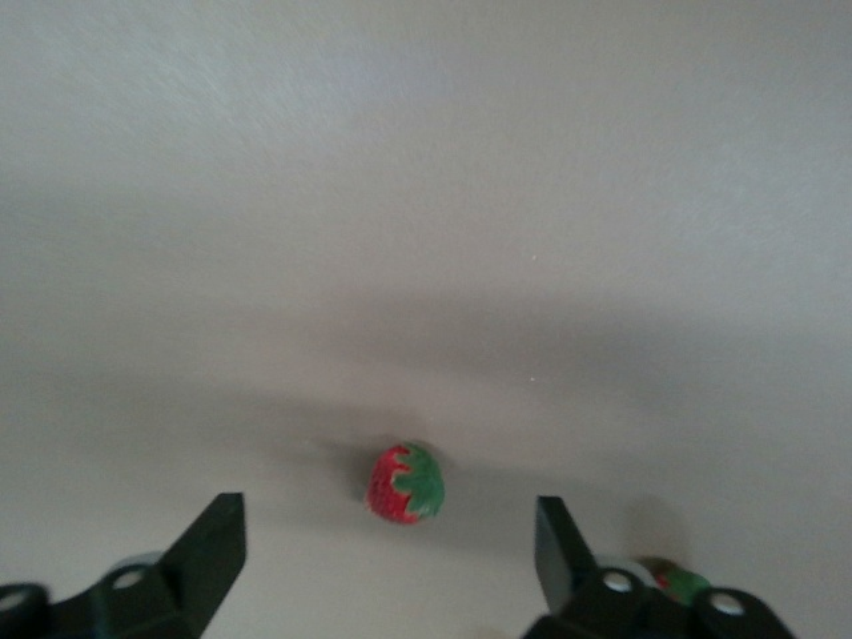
The strawberry appears at a camera distance of 19.5 cm.
From the image, the width of the strawberry is estimated at 2.9 cm.
